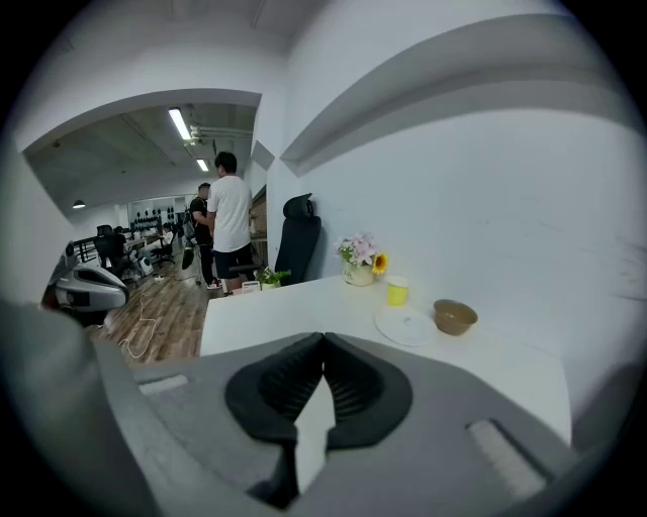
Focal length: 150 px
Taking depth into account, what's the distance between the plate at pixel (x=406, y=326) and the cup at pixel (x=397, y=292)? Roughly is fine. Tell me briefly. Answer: About 10 cm apart.
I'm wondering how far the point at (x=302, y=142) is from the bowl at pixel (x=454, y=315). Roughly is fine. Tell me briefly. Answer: Close to 109 cm.
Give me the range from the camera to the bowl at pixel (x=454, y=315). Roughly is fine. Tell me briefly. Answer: Roughly 32 cm from the viewpoint.
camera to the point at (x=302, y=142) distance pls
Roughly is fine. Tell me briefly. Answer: About 80 cm from the camera.
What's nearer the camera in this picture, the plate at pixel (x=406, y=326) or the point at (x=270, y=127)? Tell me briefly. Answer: The plate at pixel (x=406, y=326), by the look of it.
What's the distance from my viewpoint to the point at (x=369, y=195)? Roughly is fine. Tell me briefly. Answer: Around 59 cm.
